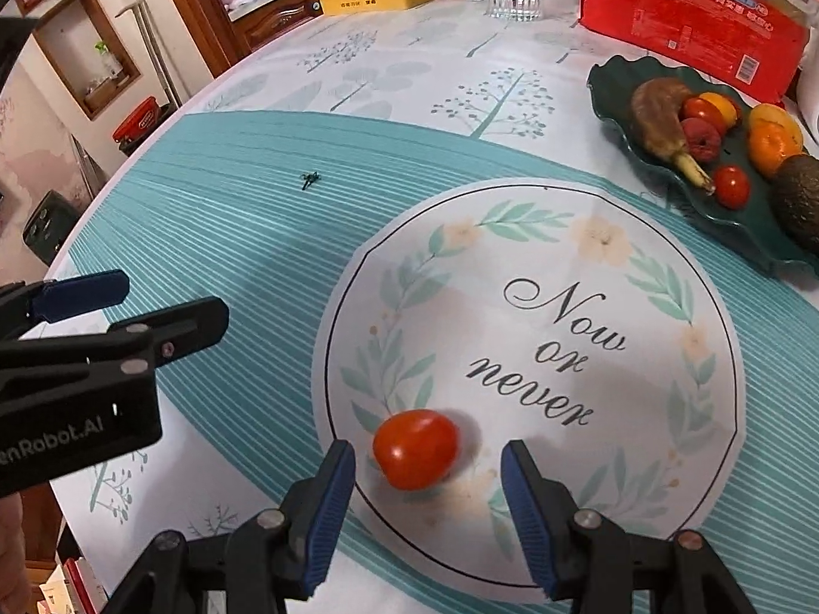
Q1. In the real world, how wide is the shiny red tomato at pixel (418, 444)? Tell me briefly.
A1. The real width of the shiny red tomato at pixel (418, 444) is roughly 2.8 cm.

